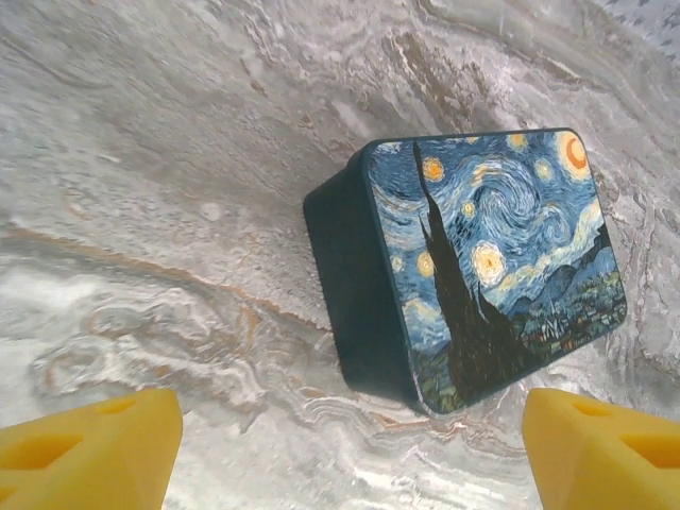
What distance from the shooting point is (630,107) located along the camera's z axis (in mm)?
457

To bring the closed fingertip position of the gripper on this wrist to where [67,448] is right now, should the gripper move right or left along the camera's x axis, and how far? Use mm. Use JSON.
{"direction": "left", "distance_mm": 49}

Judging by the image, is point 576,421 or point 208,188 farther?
point 208,188

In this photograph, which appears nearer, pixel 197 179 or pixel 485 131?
pixel 197 179

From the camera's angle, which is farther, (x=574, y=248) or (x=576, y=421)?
(x=574, y=248)

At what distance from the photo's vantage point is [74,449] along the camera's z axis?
0.065 meters

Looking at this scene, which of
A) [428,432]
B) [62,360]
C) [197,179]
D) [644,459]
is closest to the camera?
[644,459]

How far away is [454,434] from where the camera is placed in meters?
0.275

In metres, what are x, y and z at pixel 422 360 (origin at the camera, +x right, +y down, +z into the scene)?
(0.034, 0.046, 0.182)

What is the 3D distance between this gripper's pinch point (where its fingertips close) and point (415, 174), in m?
0.131

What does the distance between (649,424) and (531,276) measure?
160mm

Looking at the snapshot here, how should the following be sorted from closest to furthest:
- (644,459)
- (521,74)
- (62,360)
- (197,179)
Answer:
1. (644,459)
2. (62,360)
3. (197,179)
4. (521,74)

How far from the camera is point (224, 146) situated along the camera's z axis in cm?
23.3

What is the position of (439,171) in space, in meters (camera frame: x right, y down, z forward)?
(0.046, -0.041, 0.204)

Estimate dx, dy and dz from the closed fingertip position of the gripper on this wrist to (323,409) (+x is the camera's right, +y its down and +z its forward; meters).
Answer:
(-0.014, 0.052, 0.143)

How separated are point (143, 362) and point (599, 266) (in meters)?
0.263

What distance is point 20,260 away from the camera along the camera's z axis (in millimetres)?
181

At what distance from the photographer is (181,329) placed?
208mm

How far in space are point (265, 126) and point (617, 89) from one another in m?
0.414

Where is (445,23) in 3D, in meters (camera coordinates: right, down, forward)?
(0.082, -0.188, 0.336)

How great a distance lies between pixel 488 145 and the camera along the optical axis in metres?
0.223

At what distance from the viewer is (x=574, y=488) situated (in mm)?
74

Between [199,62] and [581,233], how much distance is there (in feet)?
0.807

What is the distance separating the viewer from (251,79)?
248 millimetres

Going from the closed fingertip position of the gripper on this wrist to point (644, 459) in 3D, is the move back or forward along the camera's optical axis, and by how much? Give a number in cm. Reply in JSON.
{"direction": "back", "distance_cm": 3.2}

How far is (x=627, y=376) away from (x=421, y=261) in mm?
309

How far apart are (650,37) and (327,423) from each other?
1.962 ft
